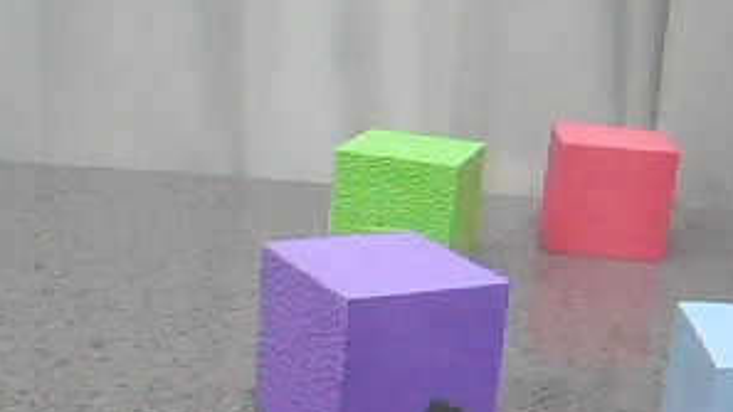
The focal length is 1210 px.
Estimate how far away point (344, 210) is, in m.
0.567
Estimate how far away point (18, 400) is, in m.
0.407
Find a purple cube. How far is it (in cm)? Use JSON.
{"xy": [378, 324], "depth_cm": 36.1}
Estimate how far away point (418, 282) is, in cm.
37.2
